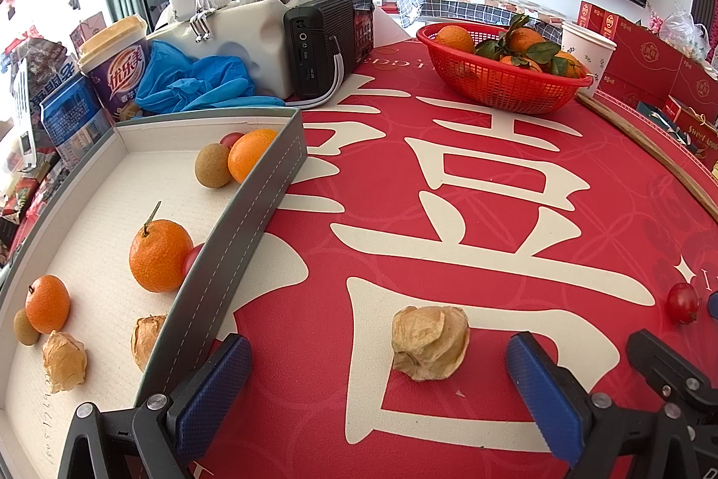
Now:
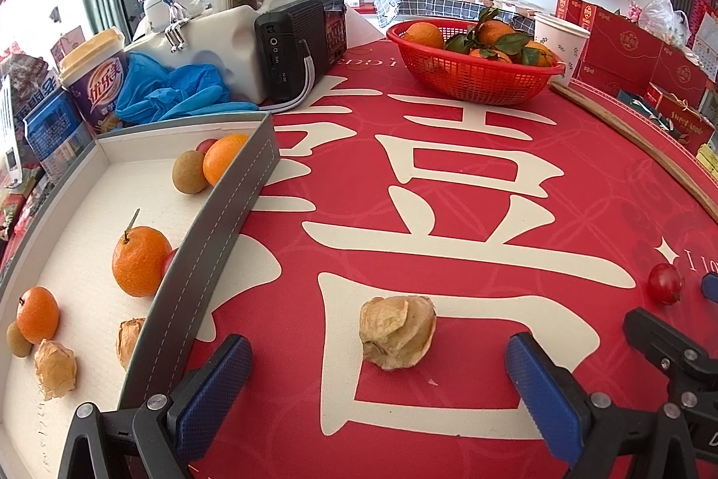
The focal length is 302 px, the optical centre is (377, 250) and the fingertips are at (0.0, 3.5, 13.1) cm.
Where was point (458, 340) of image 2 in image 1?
[486, 352]
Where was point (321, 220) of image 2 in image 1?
[350, 222]
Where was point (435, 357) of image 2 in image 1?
[464, 369]
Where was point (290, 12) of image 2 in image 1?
[320, 7]
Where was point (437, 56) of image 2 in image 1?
[468, 61]
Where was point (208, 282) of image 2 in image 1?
[231, 281]
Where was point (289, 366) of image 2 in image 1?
[313, 372]
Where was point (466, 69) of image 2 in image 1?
[497, 76]
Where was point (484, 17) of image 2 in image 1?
[515, 24]
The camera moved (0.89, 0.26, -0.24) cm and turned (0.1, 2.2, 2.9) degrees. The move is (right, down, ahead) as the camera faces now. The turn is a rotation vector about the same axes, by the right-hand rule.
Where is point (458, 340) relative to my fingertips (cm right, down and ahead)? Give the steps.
Same point in image 1: (486, 352)
Lens distortion: too large to triangulate
Estimated depth ≈ 11.7 cm
Right of the camera ≈ 3.3 cm
Down from the camera ≈ 3.7 cm
From the fingertips = (right, down, depth) − fingertips = (3.3, 3.7, 11.7) − (0.0, 3.5, 13.1) = (3.3, 0.2, -1.4) cm
Between the fingers? maybe
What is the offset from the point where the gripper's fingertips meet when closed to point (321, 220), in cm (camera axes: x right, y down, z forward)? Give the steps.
Same point in image 1: (350, 222)
Lens distortion: small
Without the rotation = (350, 222) rotated by (-0.1, -2.2, -2.9) degrees = (337, 224)
Disparity in x = 337 − 321 = 16 px
Pixels from centre = 337 − 377 = -40 px
Depth = (focal length × move right − pixels from centre × move ahead) / disparity = (302 × 0.89 − (-40) × (-0.24)) / 16 = (268.78 − 9.6) / 16 = 259.18 / 16 = 16.2 cm
Right of the camera = (x − centre x) × depth / focal length = (321 − 377) × 16.2 / 302 = -3.0 cm
Down from the camera = (y − centre y) × depth / focal length = (220 − 250) × 16.2 / 302 = -1.6 cm
From the fingertips = (right, down, depth) − fingertips = (-3.0, -1.6, 16.2) − (0.0, 3.5, 13.1) = (-3.0, -5.1, 3.1) cm
Between the fingers? no
